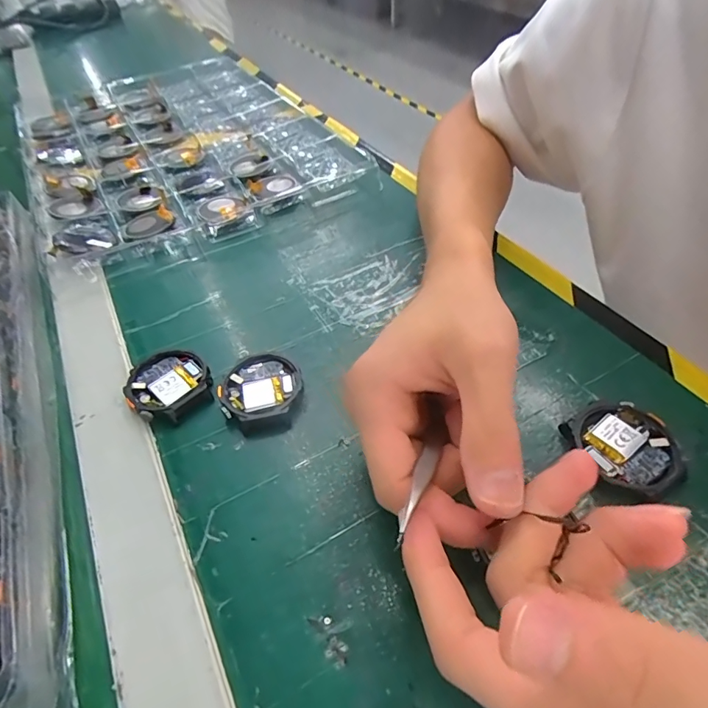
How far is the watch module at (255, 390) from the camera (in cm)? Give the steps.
Opposite edges: (216, 388), (303, 388)
Actual span ≈ 5.3 cm
Span in pixels = 303 − 216 = 87 px
Focal length ≈ 450 px
Depth = focal length × actual span ÷ span in pixels = 450 × 5.3 ÷ 87 = 27.4 cm
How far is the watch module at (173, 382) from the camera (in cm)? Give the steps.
Opposite edges: (122, 388), (211, 388)
Actual span ≈ 5.5 cm
Span in pixels = 211 − 122 = 89 px
Depth = focal length × actual span ÷ span in pixels = 450 × 5.5 ÷ 89 = 27.8 cm
